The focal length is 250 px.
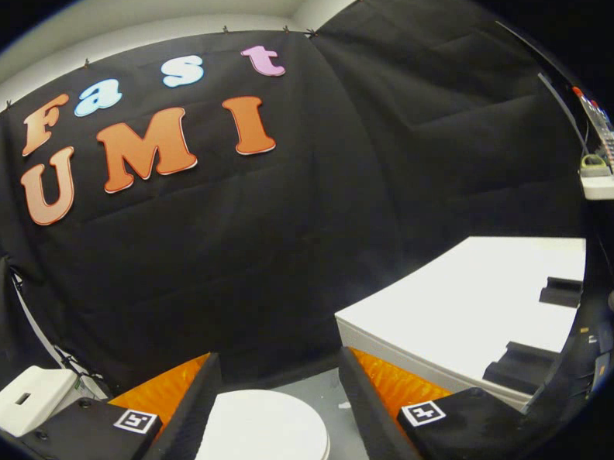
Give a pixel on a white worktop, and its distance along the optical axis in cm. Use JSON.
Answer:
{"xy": [473, 306], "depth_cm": 35.1}

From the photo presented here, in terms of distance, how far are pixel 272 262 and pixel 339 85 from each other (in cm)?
121.5

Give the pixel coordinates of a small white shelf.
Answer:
(611,185)

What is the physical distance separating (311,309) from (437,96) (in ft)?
4.587

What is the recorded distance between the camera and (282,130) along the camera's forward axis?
3.663 feet

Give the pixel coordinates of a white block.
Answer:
(30, 399)

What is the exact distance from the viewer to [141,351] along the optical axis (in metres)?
0.977

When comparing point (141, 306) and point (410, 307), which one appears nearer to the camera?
point (410, 307)

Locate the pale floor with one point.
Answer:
[335, 402]

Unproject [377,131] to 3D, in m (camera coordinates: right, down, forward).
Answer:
(0.389, -0.605, 1.196)

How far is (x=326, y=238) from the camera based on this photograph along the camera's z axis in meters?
1.243

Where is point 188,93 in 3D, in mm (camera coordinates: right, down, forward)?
(-523, -763, 907)

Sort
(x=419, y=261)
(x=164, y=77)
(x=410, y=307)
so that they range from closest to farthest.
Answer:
1. (x=410, y=307)
2. (x=164, y=77)
3. (x=419, y=261)

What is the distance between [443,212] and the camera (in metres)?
1.096

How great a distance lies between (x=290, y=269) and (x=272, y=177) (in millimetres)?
507

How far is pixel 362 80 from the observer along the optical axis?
1109 millimetres

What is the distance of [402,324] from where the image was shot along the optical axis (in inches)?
15.46

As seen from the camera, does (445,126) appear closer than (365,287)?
Yes

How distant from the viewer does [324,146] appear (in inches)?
47.42

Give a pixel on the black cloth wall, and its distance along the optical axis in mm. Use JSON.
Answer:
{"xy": [239, 259], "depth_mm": 1094}

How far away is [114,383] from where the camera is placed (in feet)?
3.173

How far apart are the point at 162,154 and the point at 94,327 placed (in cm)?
111.1
